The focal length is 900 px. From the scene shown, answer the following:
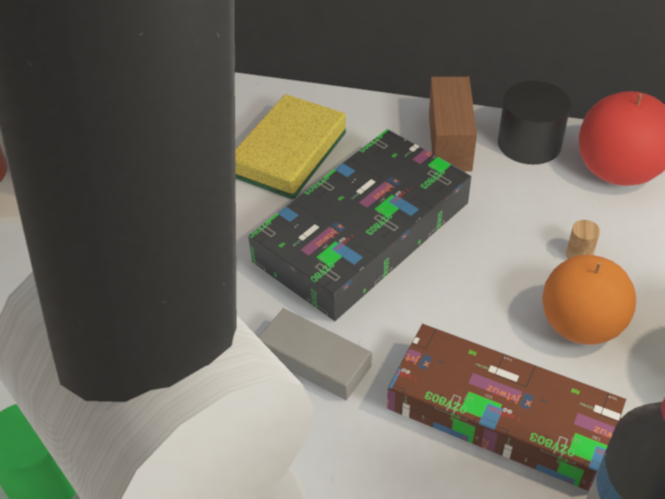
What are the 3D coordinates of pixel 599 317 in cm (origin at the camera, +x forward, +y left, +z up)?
(64.0, -19.0, -4.8)

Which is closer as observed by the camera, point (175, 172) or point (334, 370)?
point (175, 172)

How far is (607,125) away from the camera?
750 mm

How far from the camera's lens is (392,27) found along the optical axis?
3.559 ft

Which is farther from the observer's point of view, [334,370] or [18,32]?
[334,370]

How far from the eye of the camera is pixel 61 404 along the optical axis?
39.7 cm

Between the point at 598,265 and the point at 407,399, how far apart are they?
16.6 centimetres

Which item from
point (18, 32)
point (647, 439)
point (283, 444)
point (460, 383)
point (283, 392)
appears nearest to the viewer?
point (18, 32)

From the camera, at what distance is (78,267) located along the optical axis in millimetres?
328

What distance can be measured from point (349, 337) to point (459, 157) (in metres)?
0.209

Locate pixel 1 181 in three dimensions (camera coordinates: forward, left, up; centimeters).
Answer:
(80.0, 29.5, 6.0)

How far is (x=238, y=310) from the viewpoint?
0.712 m

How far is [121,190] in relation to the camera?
0.987ft

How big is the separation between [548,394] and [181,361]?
1.079ft

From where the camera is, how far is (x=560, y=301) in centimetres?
65.1

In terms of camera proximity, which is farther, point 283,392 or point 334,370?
point 334,370

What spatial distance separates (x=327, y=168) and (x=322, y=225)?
11.0 cm

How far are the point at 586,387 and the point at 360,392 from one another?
160 millimetres

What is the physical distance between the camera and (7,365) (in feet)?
1.400

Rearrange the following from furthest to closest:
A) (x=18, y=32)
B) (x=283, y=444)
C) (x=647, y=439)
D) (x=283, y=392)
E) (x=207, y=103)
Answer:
(x=647, y=439) > (x=283, y=444) > (x=283, y=392) > (x=207, y=103) > (x=18, y=32)

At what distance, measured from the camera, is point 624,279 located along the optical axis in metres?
0.650

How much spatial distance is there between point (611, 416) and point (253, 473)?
28.5 centimetres

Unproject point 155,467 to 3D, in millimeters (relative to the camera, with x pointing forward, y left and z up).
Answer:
(372, 73, -90)
